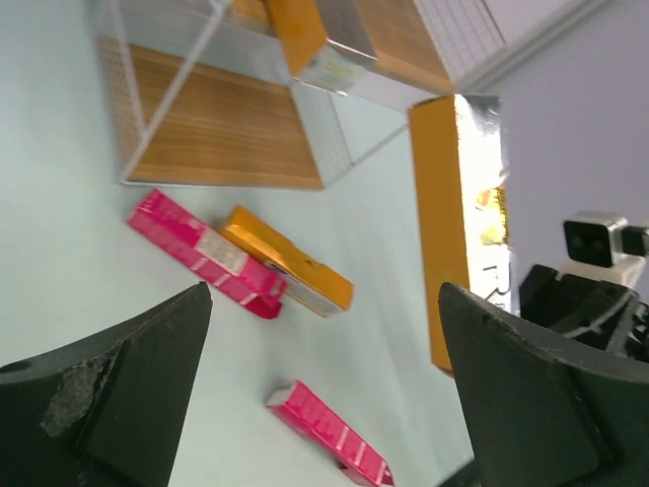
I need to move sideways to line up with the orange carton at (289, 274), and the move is 4 centimetres to the left.
